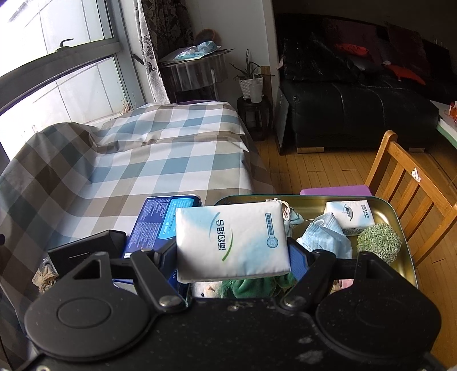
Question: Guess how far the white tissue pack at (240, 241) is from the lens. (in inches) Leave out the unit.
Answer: 4.6

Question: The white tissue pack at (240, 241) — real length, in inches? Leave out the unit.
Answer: 2.4

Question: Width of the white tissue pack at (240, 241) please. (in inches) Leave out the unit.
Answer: 1.7

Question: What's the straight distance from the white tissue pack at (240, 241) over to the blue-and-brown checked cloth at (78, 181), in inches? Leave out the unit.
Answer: 21.8

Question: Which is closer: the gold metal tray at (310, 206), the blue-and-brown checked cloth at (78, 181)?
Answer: gold metal tray

